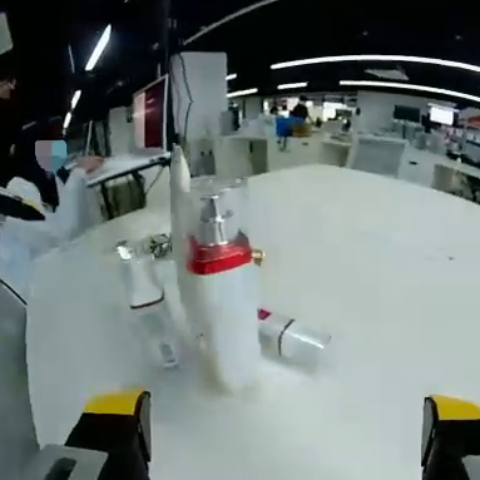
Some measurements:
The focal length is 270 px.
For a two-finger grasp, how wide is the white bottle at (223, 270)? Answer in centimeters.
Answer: Close to 3.9 centimeters.
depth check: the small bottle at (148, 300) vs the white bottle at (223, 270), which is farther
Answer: The small bottle is further away.
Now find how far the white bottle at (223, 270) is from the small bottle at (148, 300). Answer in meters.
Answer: approx 0.076 meters
